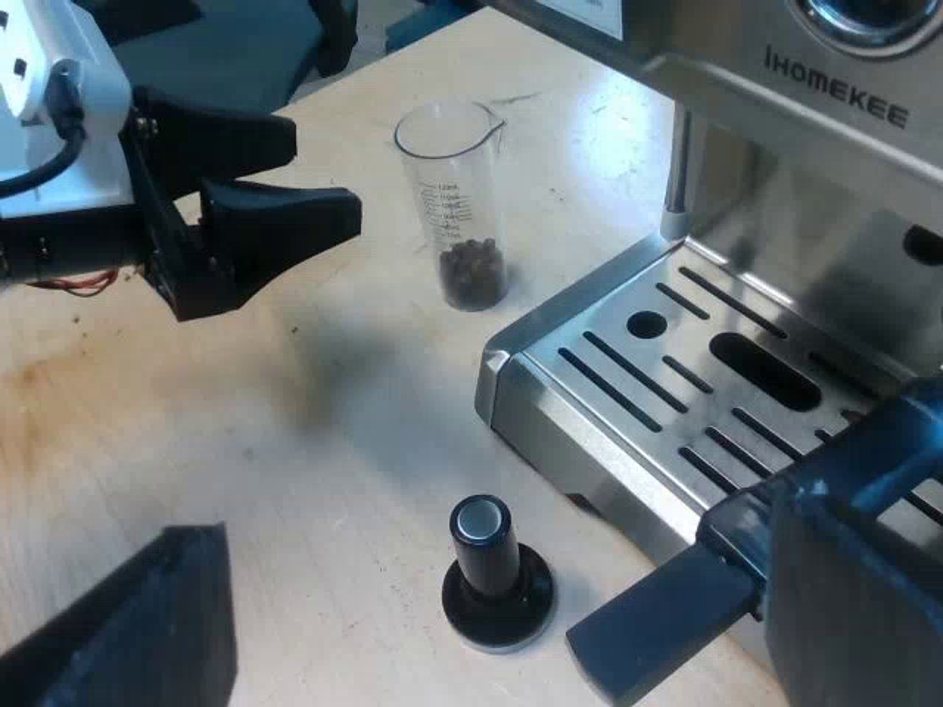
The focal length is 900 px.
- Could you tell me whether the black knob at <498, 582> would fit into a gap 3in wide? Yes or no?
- Yes
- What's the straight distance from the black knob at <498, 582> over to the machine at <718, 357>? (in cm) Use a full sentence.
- The black knob at <498, 582> and the machine at <718, 357> sit about 14.4cm from each other.
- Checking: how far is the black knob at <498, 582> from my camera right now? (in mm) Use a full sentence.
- The z-distance from the camera to the black knob at <498, 582> is 376mm.
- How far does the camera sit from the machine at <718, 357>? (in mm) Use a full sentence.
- Measured from the camera, the machine at <718, 357> is 413mm away.
